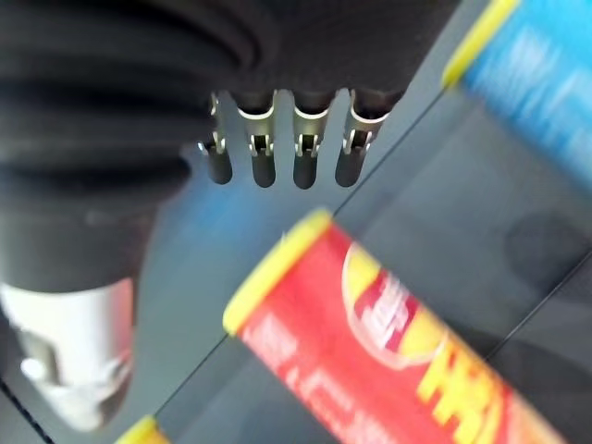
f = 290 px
more remote of the point at (315, 57) and the point at (89, 423)	point at (89, 423)
the point at (230, 40) z distance from camera (metres)	0.049
the point at (479, 132) z distance from camera (metres)	0.276
the point at (479, 132)–the point at (230, 40) distance (metres)	0.306
camera-nearest of the point at (525, 337) and the point at (91, 90)	point at (91, 90)
true distance the point at (315, 57) to the point at (270, 104) (metres)	0.061
distance from the point at (89, 423) to the point at (525, 337) (metres)	0.309
the point at (270, 104) depth value (metres)	0.117
